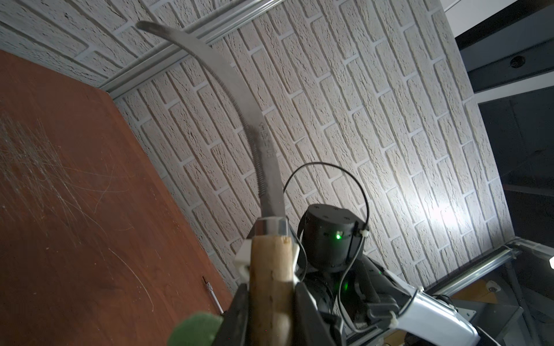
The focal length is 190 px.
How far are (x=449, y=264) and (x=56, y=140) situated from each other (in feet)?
3.512

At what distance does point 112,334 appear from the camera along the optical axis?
23.9 centimetres

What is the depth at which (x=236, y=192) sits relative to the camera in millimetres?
588

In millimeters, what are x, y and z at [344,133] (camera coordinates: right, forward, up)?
(215, 583, 126)

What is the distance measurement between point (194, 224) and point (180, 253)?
15.2 centimetres

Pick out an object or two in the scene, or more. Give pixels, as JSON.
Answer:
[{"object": "curved grey blade", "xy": [239, 99]}]

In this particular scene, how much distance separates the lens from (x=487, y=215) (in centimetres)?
65.4

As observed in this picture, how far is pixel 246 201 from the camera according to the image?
0.593m

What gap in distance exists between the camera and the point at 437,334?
0.909 feet

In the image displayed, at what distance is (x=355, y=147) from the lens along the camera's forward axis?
591 millimetres

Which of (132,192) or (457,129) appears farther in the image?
(457,129)

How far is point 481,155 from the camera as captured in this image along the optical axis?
62.0 centimetres

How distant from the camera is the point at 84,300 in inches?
9.02

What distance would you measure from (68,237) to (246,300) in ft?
0.979

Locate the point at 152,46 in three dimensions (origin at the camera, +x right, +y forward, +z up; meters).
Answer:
(-0.298, 0.483, 0.308)

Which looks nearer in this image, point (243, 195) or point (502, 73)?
point (243, 195)

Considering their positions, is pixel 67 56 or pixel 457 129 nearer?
pixel 67 56

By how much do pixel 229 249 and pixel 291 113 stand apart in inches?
16.95
